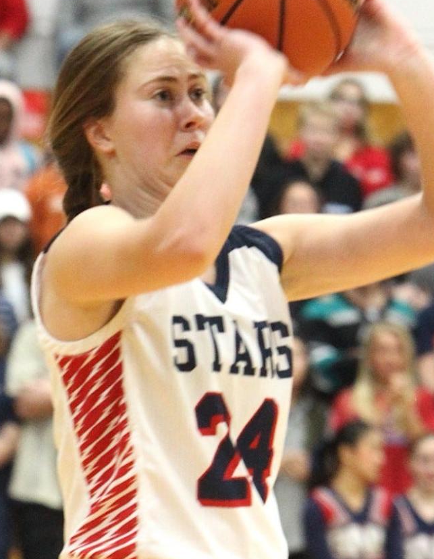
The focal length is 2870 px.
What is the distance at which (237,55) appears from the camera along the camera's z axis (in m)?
5.09

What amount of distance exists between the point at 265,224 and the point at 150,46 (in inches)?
22.9

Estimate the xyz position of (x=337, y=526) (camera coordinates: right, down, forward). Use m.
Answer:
(0.53, 1.08, 12.53)

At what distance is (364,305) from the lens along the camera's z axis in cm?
1384

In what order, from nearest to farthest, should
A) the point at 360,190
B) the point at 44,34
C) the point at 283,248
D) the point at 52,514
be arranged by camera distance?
the point at 283,248, the point at 52,514, the point at 360,190, the point at 44,34

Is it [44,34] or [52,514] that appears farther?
[44,34]

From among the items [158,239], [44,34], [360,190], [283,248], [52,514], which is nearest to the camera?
[158,239]

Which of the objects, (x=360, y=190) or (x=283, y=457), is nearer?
(x=283, y=457)

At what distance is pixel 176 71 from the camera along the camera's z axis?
18.0 feet

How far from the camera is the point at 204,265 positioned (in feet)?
16.1

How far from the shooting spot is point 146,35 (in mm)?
5576

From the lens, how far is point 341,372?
13447 millimetres

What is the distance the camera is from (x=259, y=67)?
501 cm

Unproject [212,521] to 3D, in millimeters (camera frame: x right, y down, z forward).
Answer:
(-9, 443, 5259)

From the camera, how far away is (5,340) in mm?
13244

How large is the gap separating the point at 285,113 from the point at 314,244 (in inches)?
544

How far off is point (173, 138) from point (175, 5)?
1.05ft

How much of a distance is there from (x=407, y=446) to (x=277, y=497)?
0.63 meters

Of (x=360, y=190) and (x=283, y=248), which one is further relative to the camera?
(x=360, y=190)

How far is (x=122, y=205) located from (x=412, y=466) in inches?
289

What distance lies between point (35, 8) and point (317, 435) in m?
7.66

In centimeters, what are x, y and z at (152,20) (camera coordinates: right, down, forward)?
(-13, -52, 578)

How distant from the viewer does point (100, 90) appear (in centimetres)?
555
